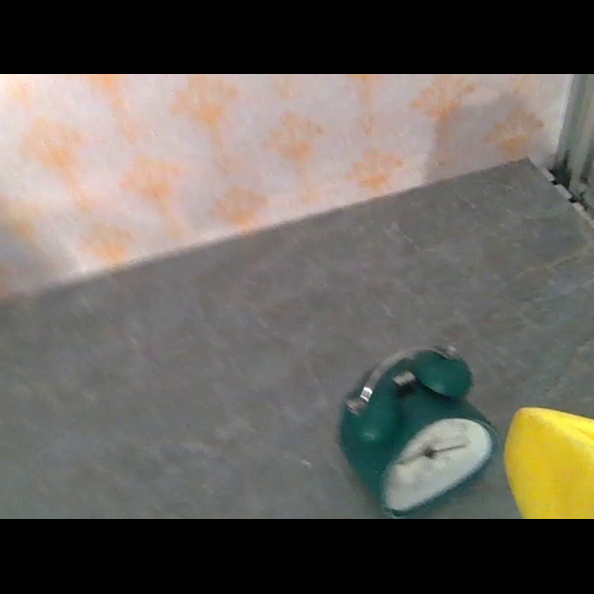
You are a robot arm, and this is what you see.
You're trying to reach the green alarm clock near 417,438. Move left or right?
right
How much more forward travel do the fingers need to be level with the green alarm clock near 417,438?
15 cm
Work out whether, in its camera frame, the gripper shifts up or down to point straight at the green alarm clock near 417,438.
down
